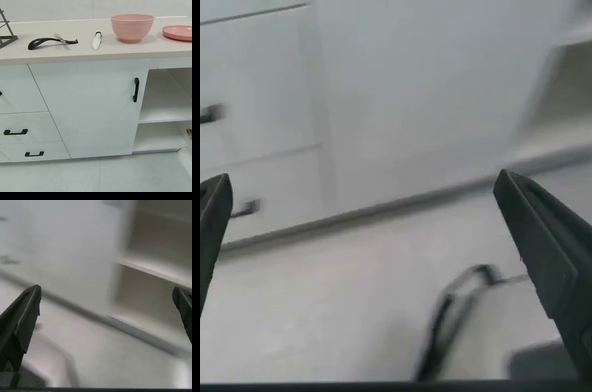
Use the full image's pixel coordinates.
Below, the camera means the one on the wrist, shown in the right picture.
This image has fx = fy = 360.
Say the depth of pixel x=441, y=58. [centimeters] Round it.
Approximately 53 centimeters
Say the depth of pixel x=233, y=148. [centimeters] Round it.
Approximately 50 centimeters
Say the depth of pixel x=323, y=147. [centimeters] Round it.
Approximately 57 centimeters
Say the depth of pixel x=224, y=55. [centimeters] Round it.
Approximately 40 centimeters
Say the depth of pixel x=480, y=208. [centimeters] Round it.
Approximately 90 centimeters
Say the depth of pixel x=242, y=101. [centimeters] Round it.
Approximately 45 centimeters
